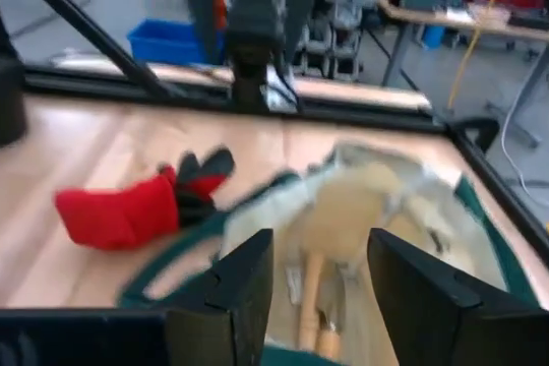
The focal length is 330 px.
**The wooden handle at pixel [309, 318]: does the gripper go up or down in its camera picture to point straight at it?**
down

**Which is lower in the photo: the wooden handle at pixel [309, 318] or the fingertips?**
the wooden handle at pixel [309, 318]

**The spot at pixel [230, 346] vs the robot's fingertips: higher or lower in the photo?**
lower

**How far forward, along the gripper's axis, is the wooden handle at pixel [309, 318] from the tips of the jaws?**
~10 cm

